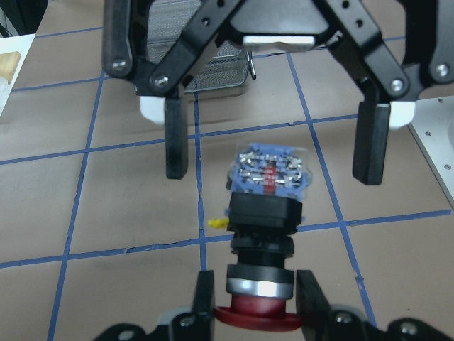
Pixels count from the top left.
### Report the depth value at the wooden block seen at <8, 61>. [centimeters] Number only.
90.7

